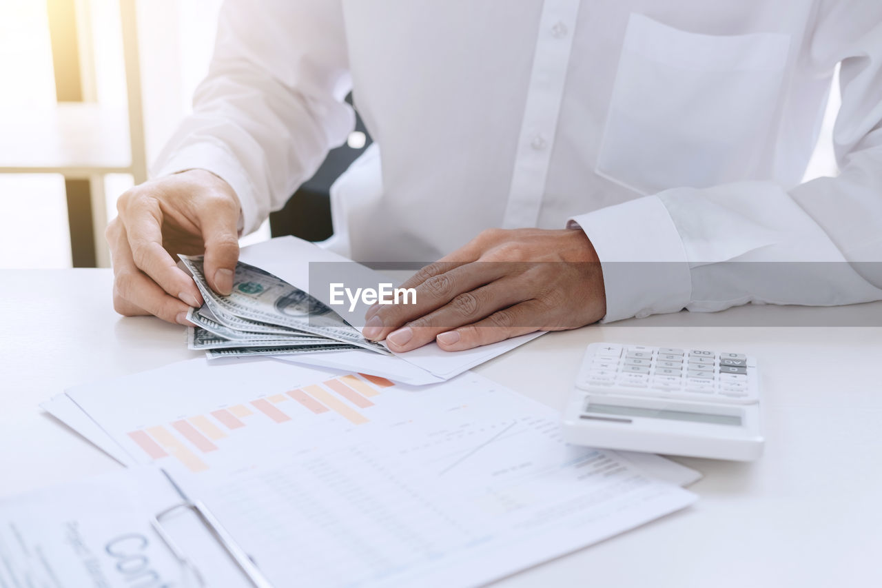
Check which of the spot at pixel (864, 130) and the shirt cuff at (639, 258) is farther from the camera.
spot at pixel (864, 130)

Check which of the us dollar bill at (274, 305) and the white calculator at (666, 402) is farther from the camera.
us dollar bill

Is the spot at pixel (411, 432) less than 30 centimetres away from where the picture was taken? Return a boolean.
False

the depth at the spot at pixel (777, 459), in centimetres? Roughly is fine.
53

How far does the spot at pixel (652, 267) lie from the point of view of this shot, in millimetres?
715

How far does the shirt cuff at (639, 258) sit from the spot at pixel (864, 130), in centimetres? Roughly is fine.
27

